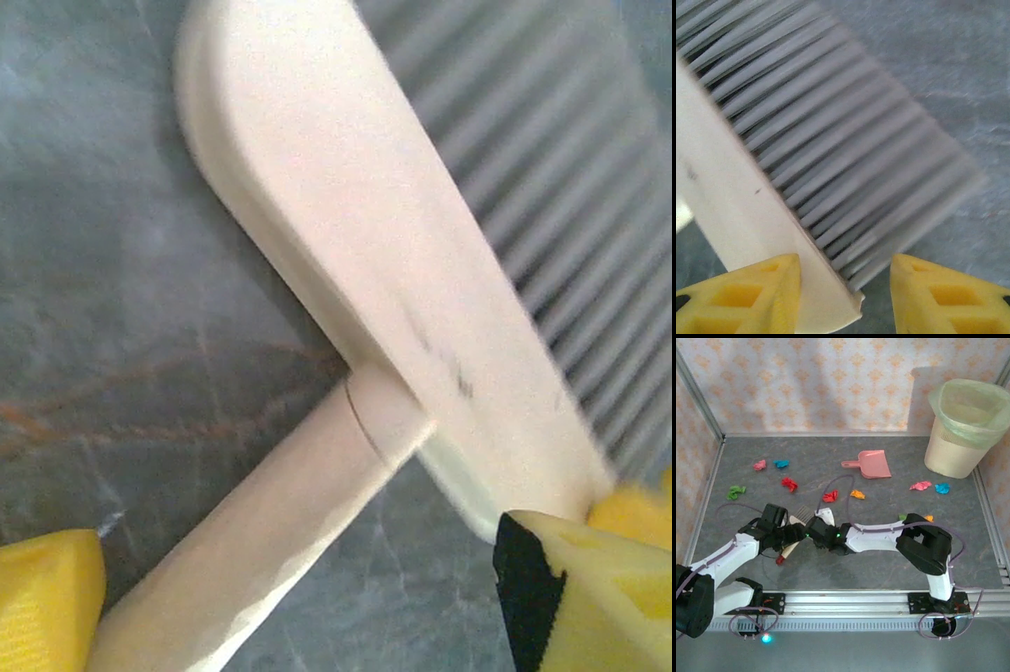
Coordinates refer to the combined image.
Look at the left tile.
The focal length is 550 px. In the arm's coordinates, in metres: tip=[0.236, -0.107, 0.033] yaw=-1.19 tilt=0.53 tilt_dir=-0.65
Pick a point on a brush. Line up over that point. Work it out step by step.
Brush: at (381, 281)
Where the gripper would land: (281, 524)
Gap right in the picture: about 0.020 m
Gap up in the picture: about 0.043 m
Picture right, in the arm's axes = (cos(yaw), sin(yaw)) = (cos(-1.19), sin(-1.19)) = (0.372, -0.928)
Picture up, in the arm's axes = (-sin(yaw), cos(yaw)) = (0.928, 0.372)
Move = gap right * picture right + gap up * picture up = 0.020 * (0.372, -0.928) + 0.043 * (0.928, 0.372) = (0.047, -0.003) m
Target = tip + move = (0.236, -0.107) + (0.047, -0.003) = (0.283, -0.110) m
Distance to move = sqrt(0.047^2 + (-0.003)^2) = 0.047 m
Lined up already (within 0.02 m)? 0.047 >= 0.02, so no
